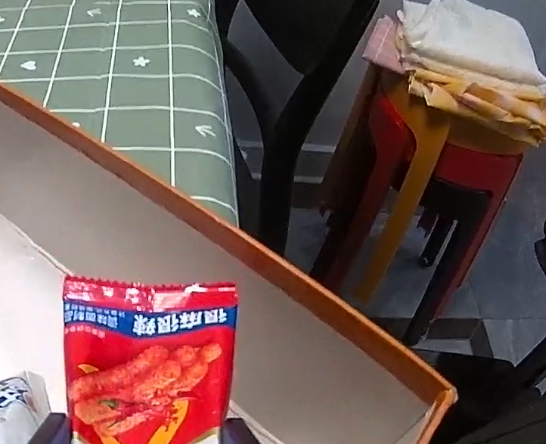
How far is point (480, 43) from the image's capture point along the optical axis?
0.817 metres

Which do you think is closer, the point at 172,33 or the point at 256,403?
the point at 256,403

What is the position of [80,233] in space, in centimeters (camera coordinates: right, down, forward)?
(-9.4, 0.5, 26.5)

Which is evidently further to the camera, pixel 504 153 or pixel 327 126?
pixel 327 126

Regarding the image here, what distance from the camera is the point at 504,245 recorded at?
4.858ft

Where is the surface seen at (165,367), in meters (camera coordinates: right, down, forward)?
(-0.025, 0.035, 0.129)

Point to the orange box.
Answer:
(255,240)

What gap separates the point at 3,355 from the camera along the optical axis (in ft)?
0.858

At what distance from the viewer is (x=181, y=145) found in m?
0.394

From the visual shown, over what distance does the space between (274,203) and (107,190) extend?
466 millimetres

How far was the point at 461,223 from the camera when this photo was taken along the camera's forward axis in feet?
3.201

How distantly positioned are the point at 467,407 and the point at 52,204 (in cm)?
56.3

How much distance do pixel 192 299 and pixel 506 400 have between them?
2.093 ft

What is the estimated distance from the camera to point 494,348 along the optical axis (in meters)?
1.250

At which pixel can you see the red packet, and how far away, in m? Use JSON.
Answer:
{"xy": [150, 392], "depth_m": 0.127}

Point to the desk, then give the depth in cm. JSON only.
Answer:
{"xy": [82, 36], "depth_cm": 48.1}

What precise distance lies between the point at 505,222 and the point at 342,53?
1.209 m

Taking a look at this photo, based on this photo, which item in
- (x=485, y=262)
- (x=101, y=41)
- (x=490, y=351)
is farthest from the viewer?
(x=485, y=262)

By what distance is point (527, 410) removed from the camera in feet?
1.437

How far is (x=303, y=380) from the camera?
0.216 m
